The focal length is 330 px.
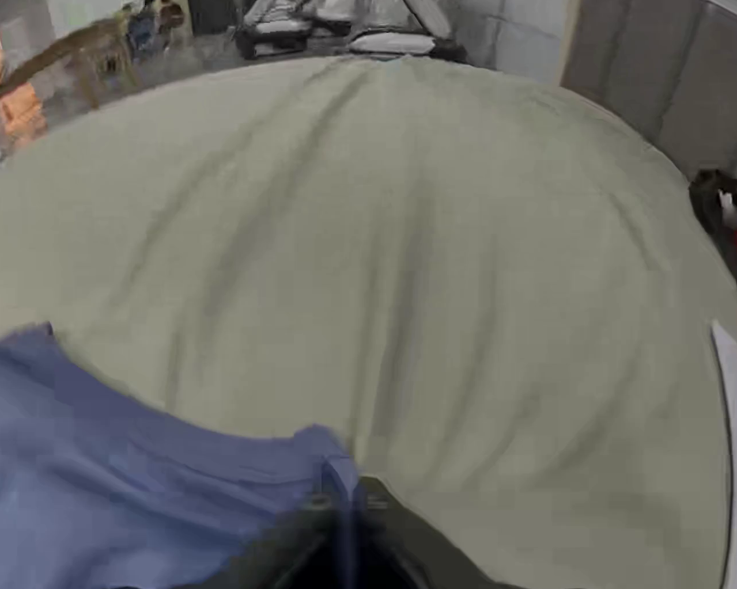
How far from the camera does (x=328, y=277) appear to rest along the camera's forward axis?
16.9cm

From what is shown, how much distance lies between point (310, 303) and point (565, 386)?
0.430 ft

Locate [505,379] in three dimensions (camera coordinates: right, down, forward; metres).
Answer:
(0.062, 0.037, 0.136)

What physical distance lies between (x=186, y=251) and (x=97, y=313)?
70mm

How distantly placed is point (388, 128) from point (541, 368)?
0.261 m

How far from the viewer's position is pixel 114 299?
0.160m

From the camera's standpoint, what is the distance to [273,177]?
0.232 meters

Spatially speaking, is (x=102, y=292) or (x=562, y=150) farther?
(x=562, y=150)

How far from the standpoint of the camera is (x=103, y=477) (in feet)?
0.467

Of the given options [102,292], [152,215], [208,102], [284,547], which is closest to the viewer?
[284,547]

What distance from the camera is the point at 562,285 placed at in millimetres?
176

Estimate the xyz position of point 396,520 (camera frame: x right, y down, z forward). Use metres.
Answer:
(0.012, 0.082, 0.100)

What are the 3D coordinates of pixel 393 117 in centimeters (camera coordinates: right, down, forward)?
(2.8, -18.9, 32.0)

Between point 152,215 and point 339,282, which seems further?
point 152,215

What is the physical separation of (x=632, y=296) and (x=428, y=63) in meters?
0.621

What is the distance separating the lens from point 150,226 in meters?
0.199

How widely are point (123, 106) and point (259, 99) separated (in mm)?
378

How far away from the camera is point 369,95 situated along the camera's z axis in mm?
373

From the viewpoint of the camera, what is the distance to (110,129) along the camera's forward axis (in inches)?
14.98

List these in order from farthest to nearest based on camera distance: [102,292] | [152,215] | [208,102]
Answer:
1. [208,102]
2. [152,215]
3. [102,292]

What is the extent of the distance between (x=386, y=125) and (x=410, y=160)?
80mm

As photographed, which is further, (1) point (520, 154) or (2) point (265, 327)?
(1) point (520, 154)

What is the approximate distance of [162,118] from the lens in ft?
1.199
